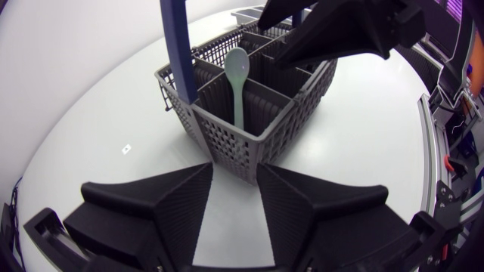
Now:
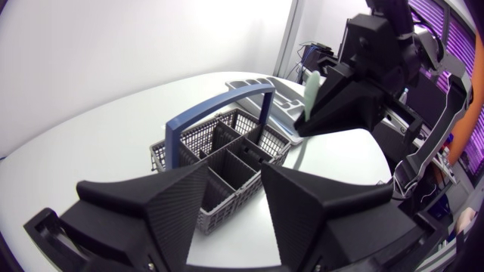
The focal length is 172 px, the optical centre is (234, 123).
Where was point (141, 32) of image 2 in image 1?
out of view
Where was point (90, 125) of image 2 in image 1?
[93, 99]
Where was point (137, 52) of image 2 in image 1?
[126, 12]
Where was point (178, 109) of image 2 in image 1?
hidden
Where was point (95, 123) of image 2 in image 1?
[98, 95]
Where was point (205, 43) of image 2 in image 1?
out of view
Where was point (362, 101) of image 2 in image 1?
moved
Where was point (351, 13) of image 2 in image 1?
out of view
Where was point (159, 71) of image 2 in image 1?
[156, 24]
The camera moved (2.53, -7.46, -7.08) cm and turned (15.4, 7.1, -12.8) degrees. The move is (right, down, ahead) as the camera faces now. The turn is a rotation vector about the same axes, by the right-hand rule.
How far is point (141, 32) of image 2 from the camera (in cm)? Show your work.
Match in image 1: out of view, so can't triangulate
Depth ≈ 49.7 cm
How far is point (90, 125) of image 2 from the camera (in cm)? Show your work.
Match in image 1: (93, 99)
Lens distortion: too large to triangulate
Depth ≈ 40.6 cm
